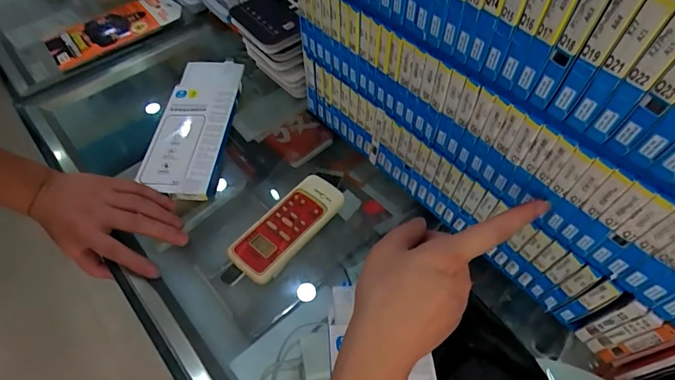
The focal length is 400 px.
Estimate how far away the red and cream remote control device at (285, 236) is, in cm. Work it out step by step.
Edges: (242, 272), (331, 183)
Real size ≈ 13.4 cm
Size in the image = √((331 - 242)² + (272 - 183)²) = 126 px
Distance from the camera = focal length · real size / size in the image = 400 · 13.4 / 126 = 42.5 cm
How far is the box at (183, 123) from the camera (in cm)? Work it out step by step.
Edges: (211, 62), (177, 198)
Real size ≈ 18.3 cm
Size in the image = √((211 - 177)² + (198 - 62)²) = 140 px
Distance from the camera = focal length · real size / size in the image = 400 · 18.3 / 140 = 52.3 cm
